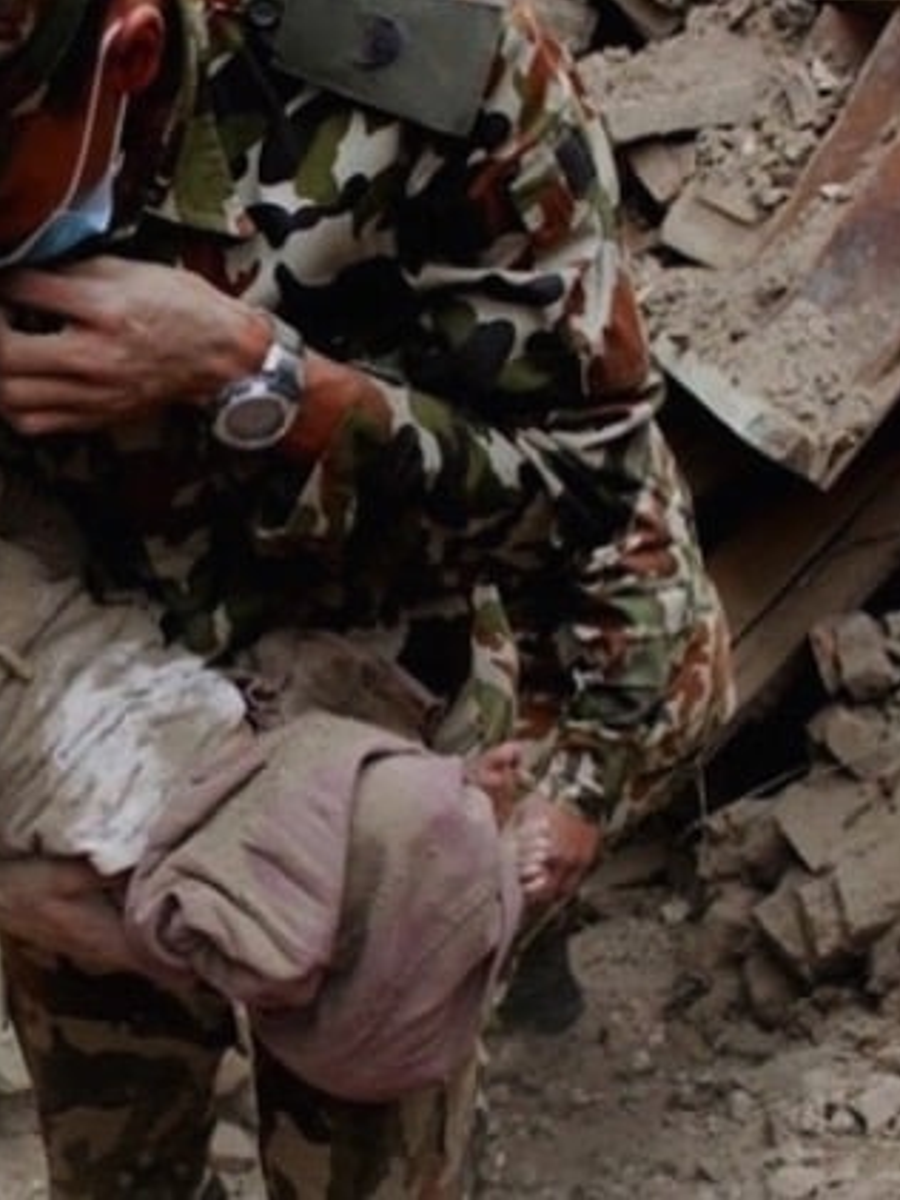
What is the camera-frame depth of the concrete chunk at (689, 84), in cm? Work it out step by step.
Edges: (593, 101), (776, 59)
True span parallel to the image plane ≈ 30.6 cm
Span in the image = √((776 - 593)² + (101 - 59)²) = 188 px
Focal length ≈ 2760 px
Distance = focal length · true span / span in the image = 2760 · 30.6 / 188 = 449.2 cm
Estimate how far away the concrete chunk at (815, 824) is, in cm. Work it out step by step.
Edges: (856, 783), (807, 867)
True span parallel to the image plane ≈ 14.6 cm
Span in the image = √((856 - 807)² + (867 - 783)²) = 97 px
Distance = focal length · true span / span in the image = 2760 · 14.6 / 97 = 415.4 cm
